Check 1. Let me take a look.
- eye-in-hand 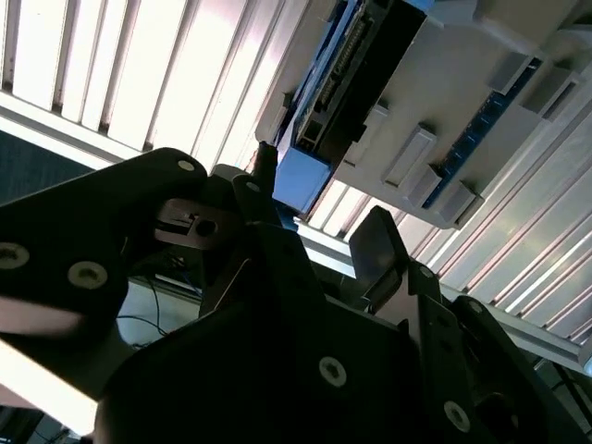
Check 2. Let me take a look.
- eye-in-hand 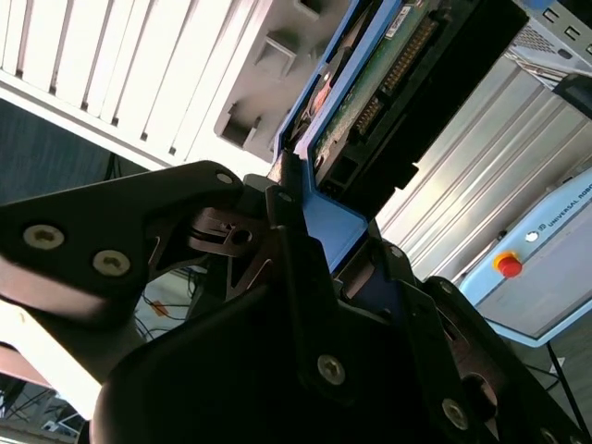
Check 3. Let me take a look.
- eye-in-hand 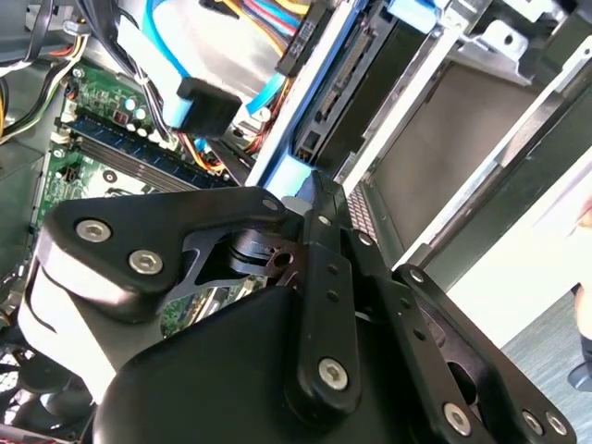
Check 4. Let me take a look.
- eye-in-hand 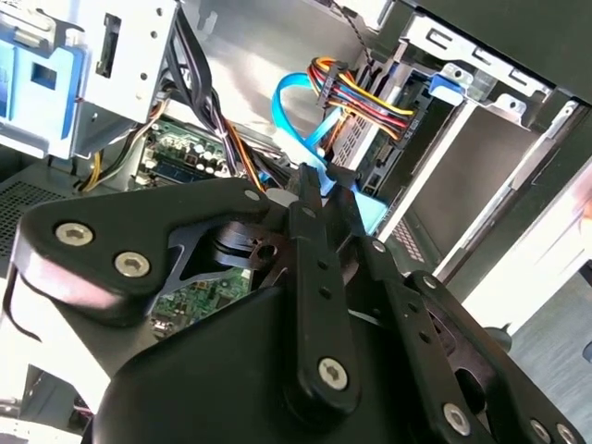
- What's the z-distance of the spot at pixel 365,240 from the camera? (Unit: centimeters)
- Depth: 12.4 cm.
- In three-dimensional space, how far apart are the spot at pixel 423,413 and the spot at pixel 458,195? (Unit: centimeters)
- ~24.0 cm
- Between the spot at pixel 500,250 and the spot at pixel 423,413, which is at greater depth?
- The farther one is the spot at pixel 500,250.
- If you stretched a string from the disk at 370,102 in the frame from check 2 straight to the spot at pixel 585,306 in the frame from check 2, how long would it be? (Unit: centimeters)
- Close to 66.3 cm.
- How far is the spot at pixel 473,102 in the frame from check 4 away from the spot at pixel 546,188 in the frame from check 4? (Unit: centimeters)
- ~6.2 cm
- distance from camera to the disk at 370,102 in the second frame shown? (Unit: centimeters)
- It's roughly 12.2 cm from the lens.
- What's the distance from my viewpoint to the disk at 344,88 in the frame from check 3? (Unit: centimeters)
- I'd say 14.7 cm.
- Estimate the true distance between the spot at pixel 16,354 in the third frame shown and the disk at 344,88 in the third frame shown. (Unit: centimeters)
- It comes to 35.0 cm.
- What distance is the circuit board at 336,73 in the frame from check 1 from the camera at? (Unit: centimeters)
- Roughly 14.6 cm.
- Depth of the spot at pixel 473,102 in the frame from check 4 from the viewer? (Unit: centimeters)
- 19.5 cm from the camera.
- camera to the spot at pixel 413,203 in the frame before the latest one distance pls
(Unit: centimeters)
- About 23.1 cm.
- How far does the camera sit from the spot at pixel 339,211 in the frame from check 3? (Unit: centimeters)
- I'd estimate 13.2 cm.
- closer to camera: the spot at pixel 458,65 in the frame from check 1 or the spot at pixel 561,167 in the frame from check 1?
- The spot at pixel 458,65 in the frame from check 1 is closest.
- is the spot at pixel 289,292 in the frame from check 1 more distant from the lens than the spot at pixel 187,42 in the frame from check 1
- Nope
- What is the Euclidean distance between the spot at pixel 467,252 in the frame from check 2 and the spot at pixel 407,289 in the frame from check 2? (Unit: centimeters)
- Estimated: 52.2 cm.
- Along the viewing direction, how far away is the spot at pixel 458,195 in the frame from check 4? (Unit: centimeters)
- It's 27.6 cm away.
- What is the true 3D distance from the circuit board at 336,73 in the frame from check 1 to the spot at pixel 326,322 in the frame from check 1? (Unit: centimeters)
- They're about 10.8 cm apart.
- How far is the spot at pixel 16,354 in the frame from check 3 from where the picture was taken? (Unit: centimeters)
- It's 31.1 cm away.
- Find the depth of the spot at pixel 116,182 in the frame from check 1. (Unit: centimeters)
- Around 8.7 cm.
